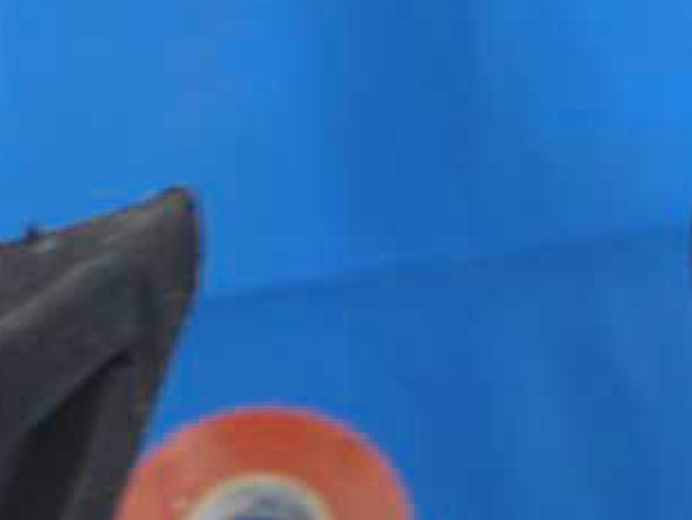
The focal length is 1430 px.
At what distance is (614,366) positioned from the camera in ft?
1.272

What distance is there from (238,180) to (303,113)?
0.033 metres

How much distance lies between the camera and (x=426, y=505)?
365 mm

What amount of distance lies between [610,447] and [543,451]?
1.8cm

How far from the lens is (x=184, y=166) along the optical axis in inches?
17.04

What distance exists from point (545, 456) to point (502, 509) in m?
0.019

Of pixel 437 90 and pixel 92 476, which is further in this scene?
pixel 437 90

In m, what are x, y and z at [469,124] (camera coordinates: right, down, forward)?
(0.038, -0.042, 0.440)

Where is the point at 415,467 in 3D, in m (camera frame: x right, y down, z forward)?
(0.018, 0.053, 0.372)

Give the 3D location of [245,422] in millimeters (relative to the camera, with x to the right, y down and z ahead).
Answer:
(-25, 40, 361)

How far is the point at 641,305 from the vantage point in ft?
1.307

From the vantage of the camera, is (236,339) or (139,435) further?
(236,339)

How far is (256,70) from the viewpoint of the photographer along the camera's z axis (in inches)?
17.92

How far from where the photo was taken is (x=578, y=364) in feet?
1.273

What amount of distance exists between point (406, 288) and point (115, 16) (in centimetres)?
14.4

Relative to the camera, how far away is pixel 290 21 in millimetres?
468

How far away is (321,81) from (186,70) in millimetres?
43

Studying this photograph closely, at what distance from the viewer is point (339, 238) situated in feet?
1.364

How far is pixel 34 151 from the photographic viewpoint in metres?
0.437

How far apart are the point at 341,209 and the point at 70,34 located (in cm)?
11.5

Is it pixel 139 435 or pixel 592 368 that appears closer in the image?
pixel 139 435
